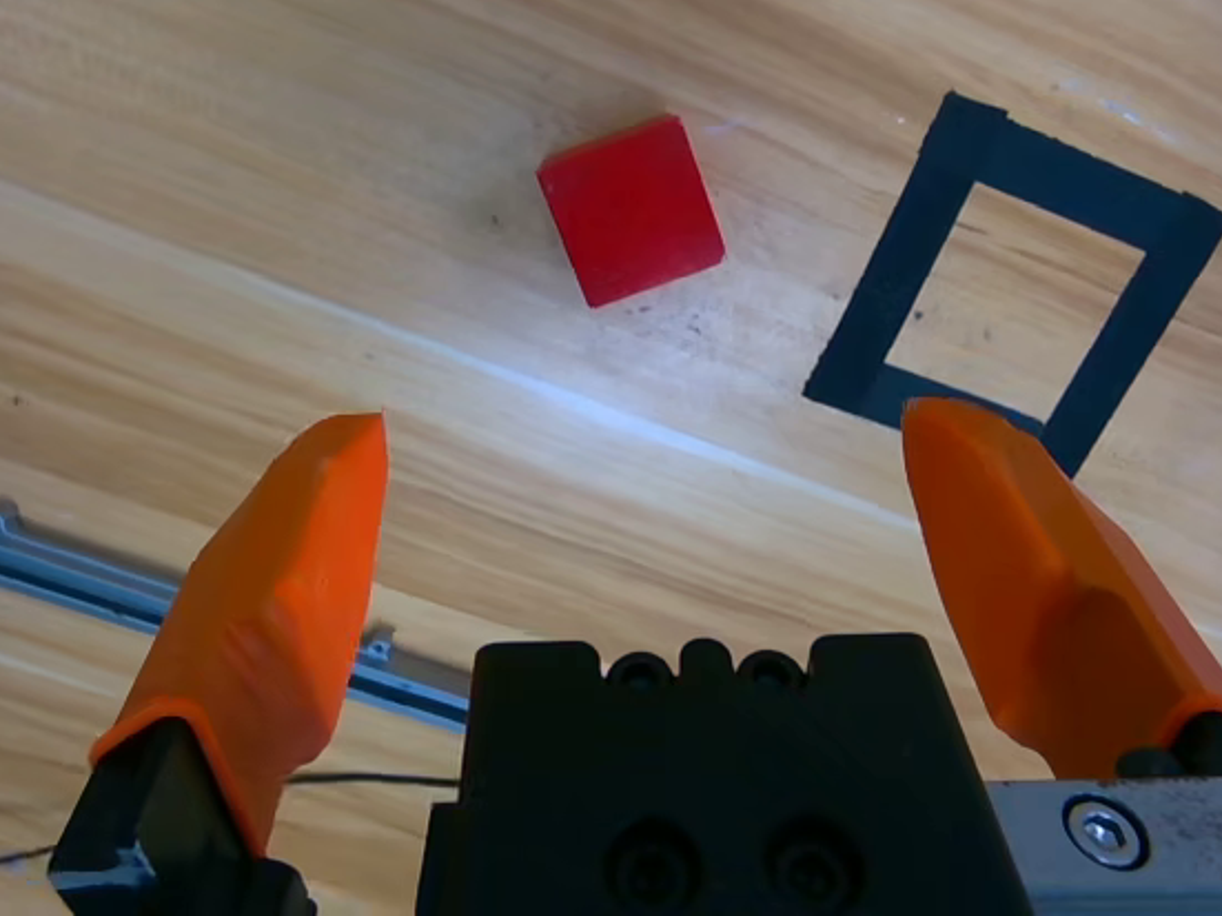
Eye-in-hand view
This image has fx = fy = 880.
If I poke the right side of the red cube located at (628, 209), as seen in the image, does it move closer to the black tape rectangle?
no

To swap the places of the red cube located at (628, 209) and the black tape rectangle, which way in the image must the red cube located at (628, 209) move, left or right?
right

